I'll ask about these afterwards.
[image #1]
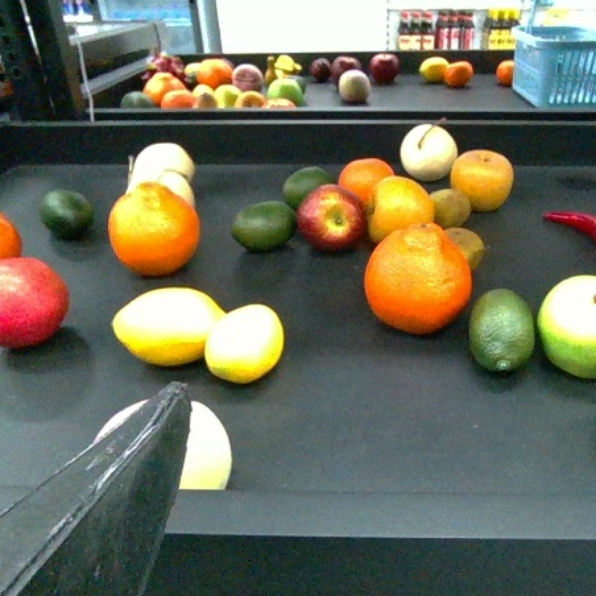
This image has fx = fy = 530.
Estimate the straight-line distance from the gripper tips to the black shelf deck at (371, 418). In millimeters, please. 328
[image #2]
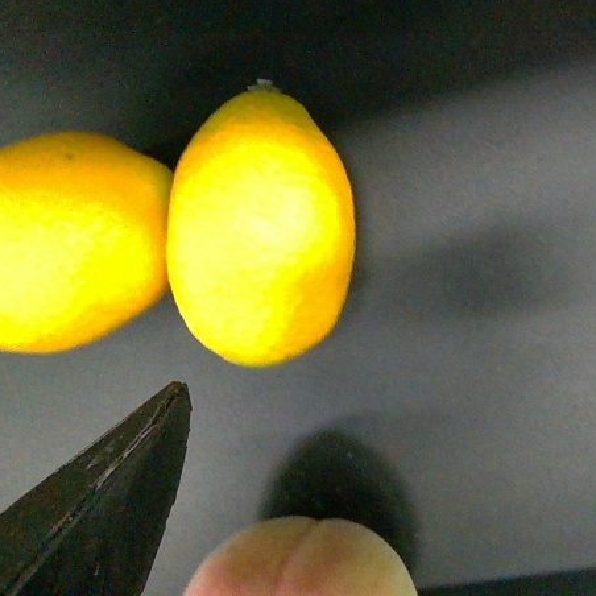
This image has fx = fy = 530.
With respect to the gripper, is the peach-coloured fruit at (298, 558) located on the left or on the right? left
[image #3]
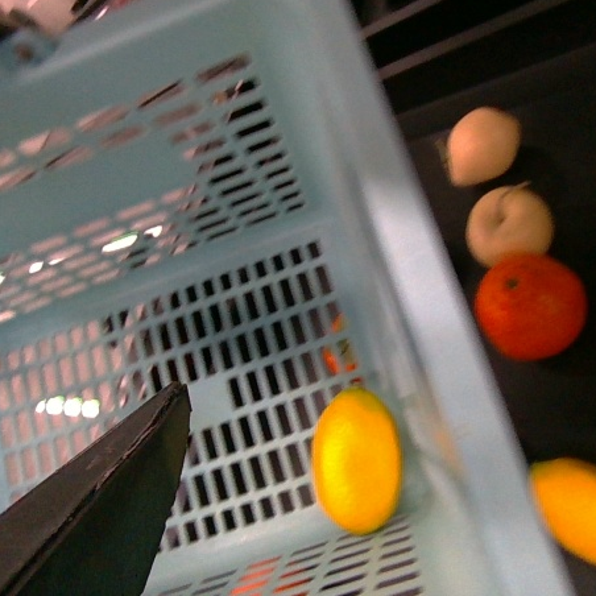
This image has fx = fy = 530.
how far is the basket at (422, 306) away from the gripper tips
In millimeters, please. 70
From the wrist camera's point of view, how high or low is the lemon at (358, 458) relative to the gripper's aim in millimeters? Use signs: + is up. -177
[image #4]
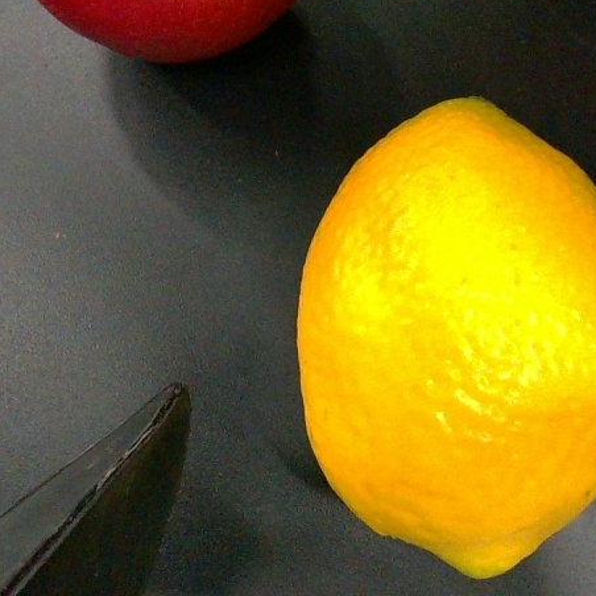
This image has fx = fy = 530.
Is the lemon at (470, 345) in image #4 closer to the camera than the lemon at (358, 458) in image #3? yes
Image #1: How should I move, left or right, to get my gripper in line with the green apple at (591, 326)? right
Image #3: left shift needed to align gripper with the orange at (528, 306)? no
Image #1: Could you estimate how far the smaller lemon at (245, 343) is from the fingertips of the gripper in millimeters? 348
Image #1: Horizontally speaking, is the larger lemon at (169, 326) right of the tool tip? no
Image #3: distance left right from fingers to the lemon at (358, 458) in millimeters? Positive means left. +8
